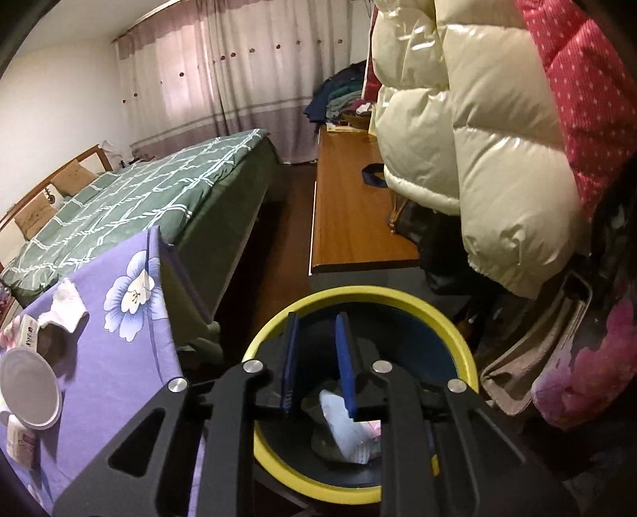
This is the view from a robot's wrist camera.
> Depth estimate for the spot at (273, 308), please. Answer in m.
It's roughly 1.20 meters from the lens.
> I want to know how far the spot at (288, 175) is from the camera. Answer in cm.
I'd estimate 247 centimeters.
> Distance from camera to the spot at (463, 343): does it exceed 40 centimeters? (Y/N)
N
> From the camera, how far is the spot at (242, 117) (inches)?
Close to 90 inches.
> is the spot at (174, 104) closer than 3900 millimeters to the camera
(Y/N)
Y
